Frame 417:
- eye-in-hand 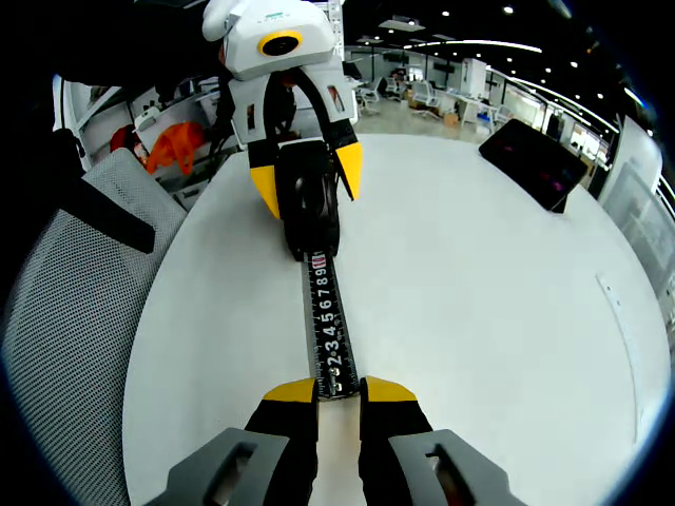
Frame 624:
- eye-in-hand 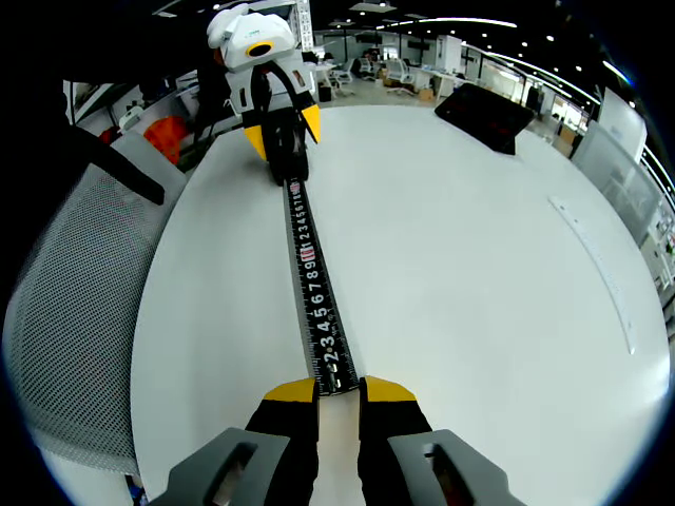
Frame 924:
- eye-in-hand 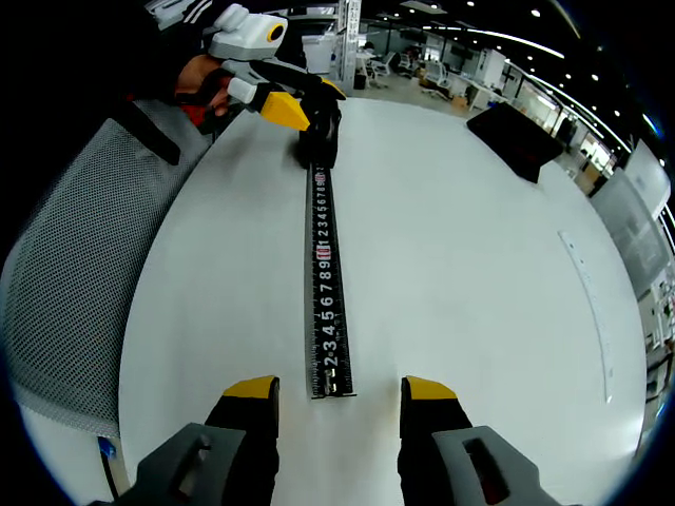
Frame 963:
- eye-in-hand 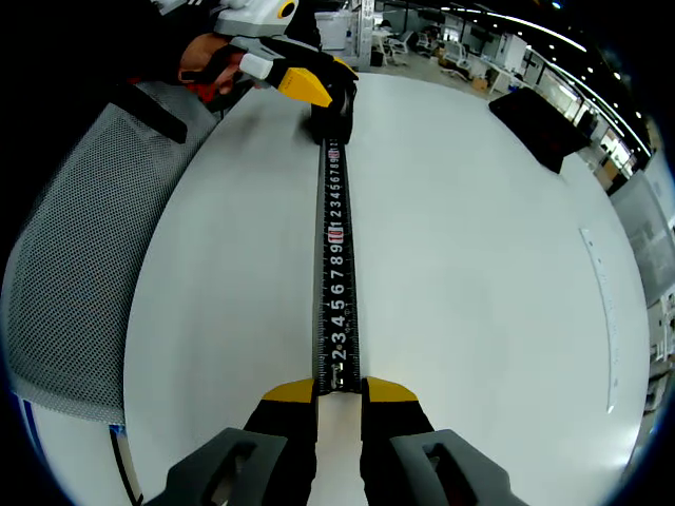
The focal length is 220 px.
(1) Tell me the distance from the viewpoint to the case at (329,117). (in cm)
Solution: 19.8 cm.
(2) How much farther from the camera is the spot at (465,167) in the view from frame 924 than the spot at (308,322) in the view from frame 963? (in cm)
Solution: 13.0 cm.
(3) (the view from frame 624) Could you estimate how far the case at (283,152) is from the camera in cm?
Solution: 22.7 cm.
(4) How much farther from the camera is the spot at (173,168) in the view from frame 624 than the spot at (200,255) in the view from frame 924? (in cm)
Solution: 12.0 cm.
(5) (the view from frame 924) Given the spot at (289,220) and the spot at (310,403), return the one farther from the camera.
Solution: The spot at (289,220).
